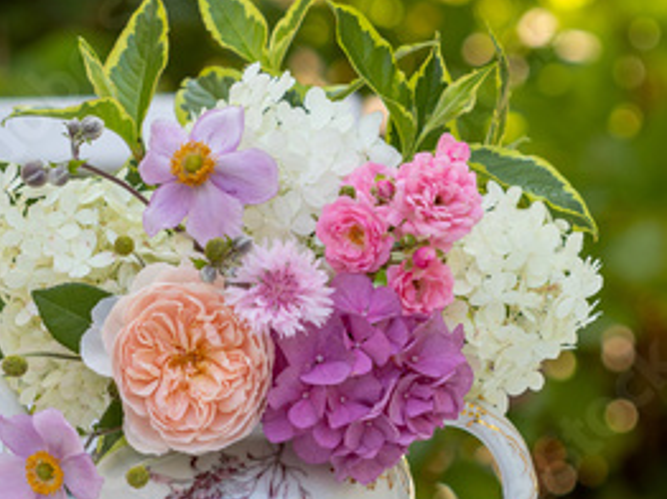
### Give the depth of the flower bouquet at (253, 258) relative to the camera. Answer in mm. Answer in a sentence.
From the lens, the flower bouquet at (253, 258) is about 1082 millimetres away.

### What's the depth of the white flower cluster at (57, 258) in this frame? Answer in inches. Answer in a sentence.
In this image, the depth of the white flower cluster at (57, 258) is roughly 43.3 inches.

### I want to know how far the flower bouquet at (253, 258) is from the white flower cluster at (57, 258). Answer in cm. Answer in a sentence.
The flower bouquet at (253, 258) and the white flower cluster at (57, 258) sit about 7.8 centimetres from each other.

